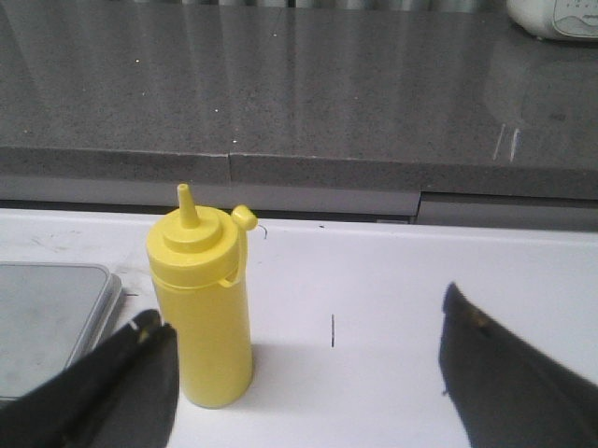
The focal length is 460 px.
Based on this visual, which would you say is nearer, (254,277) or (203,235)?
(203,235)

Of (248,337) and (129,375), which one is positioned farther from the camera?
(248,337)

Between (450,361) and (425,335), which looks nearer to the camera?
(450,361)

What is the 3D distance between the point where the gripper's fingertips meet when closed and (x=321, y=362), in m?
0.312

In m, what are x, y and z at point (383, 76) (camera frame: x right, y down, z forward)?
(0.132, -0.207, 0.697)

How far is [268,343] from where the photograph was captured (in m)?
0.425

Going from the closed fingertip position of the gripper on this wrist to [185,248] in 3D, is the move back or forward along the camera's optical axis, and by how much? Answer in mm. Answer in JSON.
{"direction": "forward", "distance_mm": 165}

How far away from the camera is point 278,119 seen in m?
0.577

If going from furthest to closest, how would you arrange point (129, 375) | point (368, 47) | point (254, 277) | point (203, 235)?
1. point (368, 47)
2. point (254, 277)
3. point (203, 235)
4. point (129, 375)

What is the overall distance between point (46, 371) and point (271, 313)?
0.195 m

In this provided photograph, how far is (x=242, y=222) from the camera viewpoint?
309 millimetres

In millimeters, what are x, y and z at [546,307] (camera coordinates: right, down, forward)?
(250, 94, 464)

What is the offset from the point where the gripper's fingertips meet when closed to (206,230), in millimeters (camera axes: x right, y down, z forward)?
(-60, -21, 172)

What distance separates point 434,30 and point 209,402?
30.96 inches

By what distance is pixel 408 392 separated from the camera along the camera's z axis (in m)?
0.390

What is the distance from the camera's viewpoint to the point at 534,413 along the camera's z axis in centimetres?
7.2

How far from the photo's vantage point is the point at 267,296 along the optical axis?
0.471 m

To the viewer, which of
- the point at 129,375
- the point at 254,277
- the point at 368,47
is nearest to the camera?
the point at 129,375

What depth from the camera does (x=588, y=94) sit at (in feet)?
2.144

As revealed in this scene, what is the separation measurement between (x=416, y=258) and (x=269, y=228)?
174 millimetres

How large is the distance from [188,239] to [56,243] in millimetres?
325

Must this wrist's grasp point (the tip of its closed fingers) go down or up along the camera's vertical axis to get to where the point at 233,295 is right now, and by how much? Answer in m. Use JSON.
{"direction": "down", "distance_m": 0.023}

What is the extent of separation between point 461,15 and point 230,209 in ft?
2.294

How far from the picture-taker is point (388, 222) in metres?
0.568

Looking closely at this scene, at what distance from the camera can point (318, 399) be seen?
38.2 cm

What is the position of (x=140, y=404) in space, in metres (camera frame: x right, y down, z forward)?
(-0.032, 0.039, 0.095)

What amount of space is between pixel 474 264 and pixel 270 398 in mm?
271
